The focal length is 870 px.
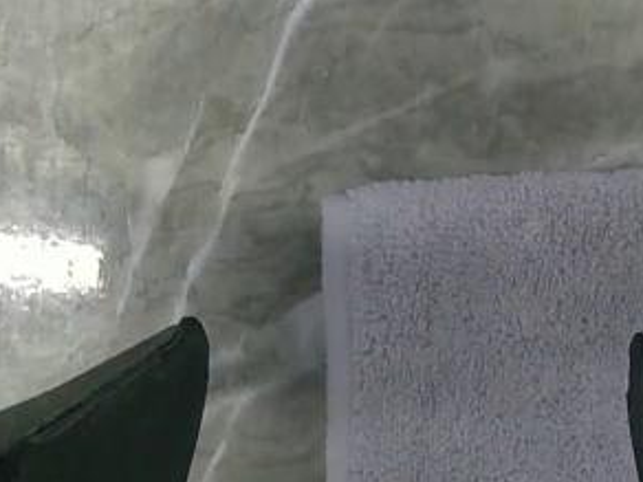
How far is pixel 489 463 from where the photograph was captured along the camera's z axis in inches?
7.90

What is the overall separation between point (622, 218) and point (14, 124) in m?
0.13

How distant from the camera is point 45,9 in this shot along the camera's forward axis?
0.17 meters

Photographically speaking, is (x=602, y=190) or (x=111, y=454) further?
(x=602, y=190)

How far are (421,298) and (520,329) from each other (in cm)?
2.5

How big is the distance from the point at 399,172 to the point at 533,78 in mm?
35

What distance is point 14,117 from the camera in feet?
0.57

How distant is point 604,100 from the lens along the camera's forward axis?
180 millimetres

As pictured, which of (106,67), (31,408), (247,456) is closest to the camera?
(31,408)

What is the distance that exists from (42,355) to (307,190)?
6.4 centimetres

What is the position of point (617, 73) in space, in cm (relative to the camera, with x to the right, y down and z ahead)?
(6.4, -3.6, 17.9)

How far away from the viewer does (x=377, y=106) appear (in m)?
0.18

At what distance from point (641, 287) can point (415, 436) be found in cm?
6.3

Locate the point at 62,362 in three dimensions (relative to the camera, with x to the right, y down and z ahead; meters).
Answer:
(-0.053, 0.025, 0.188)

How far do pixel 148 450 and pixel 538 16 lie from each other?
113 millimetres

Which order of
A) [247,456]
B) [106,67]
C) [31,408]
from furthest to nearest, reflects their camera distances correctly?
[247,456]
[106,67]
[31,408]

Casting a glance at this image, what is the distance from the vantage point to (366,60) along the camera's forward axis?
0.574ft

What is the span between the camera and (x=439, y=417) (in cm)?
19.7

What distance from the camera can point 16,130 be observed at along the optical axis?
0.17m

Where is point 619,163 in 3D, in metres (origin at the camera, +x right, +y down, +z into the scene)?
(0.066, -0.017, 0.184)

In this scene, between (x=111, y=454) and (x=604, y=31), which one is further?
(x=604, y=31)

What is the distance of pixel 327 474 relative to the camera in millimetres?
199

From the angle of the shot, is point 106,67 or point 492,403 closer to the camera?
point 106,67
